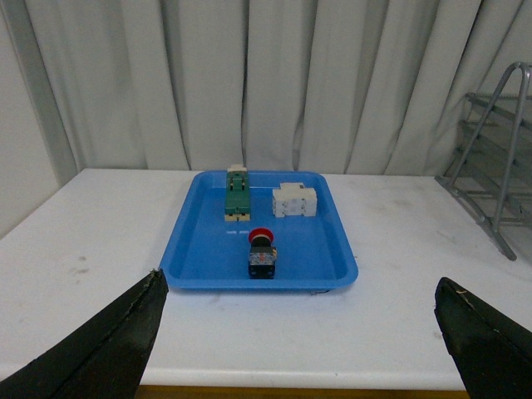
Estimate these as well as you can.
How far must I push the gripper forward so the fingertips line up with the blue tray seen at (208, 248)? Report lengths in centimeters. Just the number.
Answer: 34.1
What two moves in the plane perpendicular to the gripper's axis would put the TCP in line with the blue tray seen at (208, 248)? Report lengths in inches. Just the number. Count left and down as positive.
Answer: +3.9, +10.0
